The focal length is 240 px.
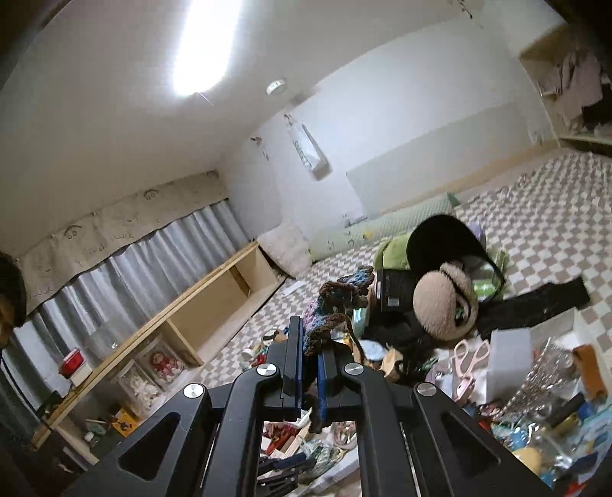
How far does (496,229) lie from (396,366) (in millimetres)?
646

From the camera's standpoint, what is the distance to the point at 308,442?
0.36 meters

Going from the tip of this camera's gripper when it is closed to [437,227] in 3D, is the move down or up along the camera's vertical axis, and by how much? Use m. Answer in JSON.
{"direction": "up", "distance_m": 0.111}

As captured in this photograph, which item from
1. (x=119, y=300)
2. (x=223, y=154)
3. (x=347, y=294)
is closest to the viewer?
(x=347, y=294)

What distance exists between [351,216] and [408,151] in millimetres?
530

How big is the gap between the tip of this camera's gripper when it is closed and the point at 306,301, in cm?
92.6

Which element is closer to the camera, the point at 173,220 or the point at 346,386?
the point at 346,386

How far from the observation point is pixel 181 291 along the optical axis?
1.19 m

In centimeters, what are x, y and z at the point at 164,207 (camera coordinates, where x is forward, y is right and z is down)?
(122.0, -87.8, -34.1)

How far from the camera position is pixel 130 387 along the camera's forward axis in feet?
2.06

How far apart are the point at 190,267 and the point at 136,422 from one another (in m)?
0.93

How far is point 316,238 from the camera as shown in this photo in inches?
59.99

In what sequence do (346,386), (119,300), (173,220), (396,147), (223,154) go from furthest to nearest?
(223,154) → (173,220) → (396,147) → (119,300) → (346,386)

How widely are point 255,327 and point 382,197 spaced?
98.4cm

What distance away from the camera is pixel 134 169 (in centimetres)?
85.6

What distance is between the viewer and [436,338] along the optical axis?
1.398 feet

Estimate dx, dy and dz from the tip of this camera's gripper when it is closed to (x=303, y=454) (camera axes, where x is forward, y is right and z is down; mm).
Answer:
(176, -10, 291)

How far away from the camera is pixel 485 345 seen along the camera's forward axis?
30.6 centimetres

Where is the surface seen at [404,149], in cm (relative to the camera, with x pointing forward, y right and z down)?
(111.3, 52.3, -62.1)

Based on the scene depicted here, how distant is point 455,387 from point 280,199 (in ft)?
4.85

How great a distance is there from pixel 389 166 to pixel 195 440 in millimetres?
1375

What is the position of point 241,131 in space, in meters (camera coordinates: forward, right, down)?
(1.264, -0.417, -0.819)

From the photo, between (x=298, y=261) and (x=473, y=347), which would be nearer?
(x=473, y=347)

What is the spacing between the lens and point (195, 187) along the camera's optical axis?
1451 millimetres

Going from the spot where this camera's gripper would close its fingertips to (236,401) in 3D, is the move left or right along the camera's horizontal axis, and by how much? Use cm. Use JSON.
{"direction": "left", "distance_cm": 2.3}

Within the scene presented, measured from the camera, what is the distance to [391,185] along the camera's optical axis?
1234 millimetres

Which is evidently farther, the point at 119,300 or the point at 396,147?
the point at 396,147
